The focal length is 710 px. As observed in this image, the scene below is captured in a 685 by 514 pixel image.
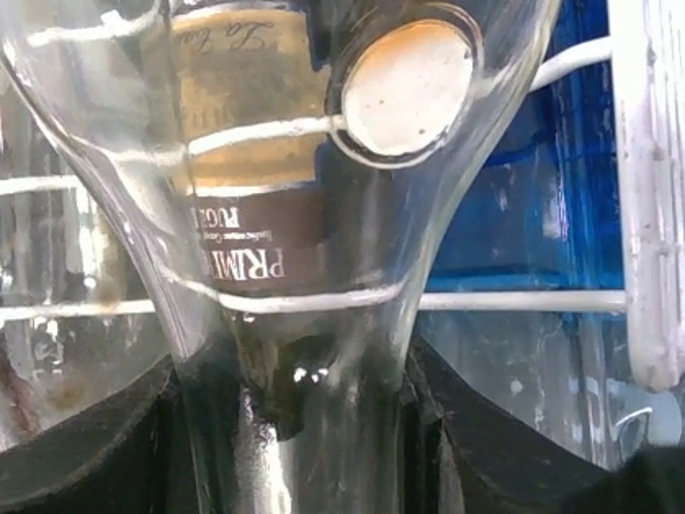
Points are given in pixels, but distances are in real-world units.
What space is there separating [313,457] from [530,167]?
160 millimetres

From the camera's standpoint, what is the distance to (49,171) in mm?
163

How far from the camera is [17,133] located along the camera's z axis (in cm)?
16.3

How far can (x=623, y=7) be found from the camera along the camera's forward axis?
89mm

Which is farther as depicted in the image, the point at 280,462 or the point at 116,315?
the point at 116,315

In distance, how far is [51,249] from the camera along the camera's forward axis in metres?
0.163

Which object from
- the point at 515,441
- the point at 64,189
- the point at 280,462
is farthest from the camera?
the point at 64,189

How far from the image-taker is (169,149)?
0.103 metres

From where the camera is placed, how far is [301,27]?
0.315ft

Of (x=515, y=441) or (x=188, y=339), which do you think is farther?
(x=188, y=339)

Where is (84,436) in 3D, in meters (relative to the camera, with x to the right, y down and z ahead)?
(-0.032, 0.022, 0.087)

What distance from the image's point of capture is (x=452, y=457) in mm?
81

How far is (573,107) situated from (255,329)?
163 millimetres

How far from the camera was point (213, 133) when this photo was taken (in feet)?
0.329

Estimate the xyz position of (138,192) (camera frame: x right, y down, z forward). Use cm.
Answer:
(-3.1, -1.0, 10.6)

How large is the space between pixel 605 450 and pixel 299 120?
7.19 inches

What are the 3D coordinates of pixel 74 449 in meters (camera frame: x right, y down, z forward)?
(-0.032, 0.023, 0.083)

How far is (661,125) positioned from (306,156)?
0.049m

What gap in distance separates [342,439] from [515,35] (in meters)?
0.067

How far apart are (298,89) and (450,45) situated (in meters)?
0.023

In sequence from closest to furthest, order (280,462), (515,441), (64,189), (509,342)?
(515,441) < (280,462) < (64,189) < (509,342)

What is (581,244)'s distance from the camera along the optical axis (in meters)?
0.230
